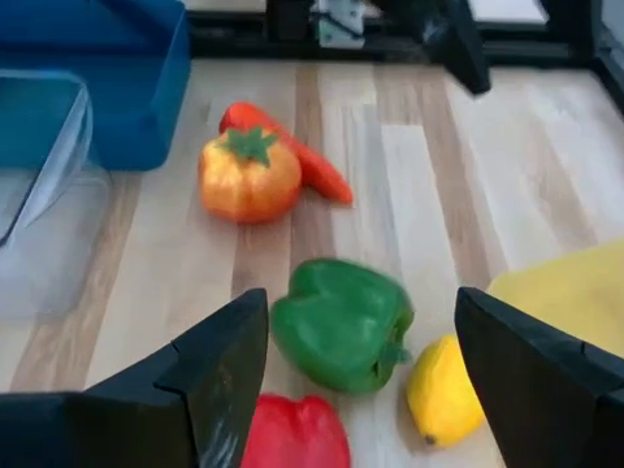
camera depth of the green pepper at column 338, row 323: 23.2 cm
camera depth of point column 427, row 317: 30.8 cm
camera depth of point column 389, row 95: 46.6 cm
camera depth of point column 572, row 120: 44.9 cm
camera depth of point column 306, row 291: 25.2 cm
